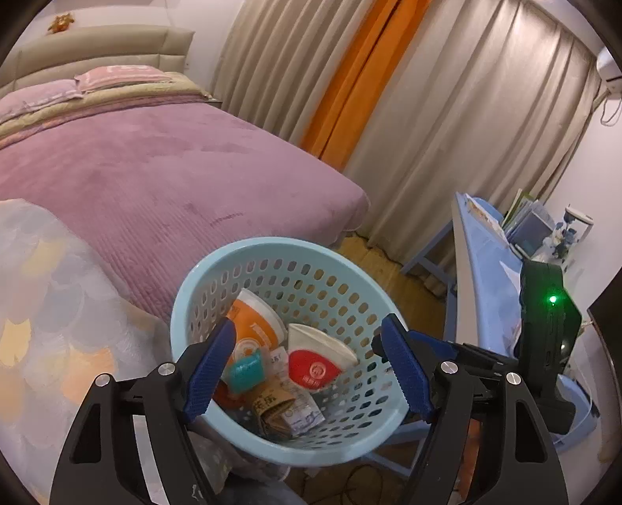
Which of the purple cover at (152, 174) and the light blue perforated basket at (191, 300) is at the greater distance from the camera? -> the purple cover
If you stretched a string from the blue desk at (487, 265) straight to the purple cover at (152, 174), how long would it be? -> around 101.7 cm
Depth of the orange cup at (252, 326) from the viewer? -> around 30.0 cm
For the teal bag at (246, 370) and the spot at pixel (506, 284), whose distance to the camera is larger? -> the spot at pixel (506, 284)
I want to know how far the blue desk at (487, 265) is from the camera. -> around 56.5 cm
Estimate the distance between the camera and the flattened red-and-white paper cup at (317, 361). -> around 28.8 cm
